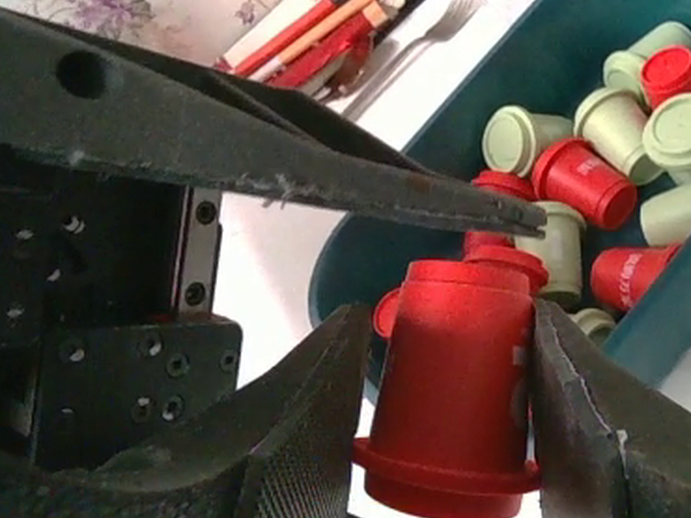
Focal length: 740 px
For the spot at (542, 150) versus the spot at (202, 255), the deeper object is the spot at (542, 150).
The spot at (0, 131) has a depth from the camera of 103mm.
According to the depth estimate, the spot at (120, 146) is 110mm from the camera.
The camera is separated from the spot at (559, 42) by 367mm.
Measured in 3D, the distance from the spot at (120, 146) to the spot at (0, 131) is 15mm.
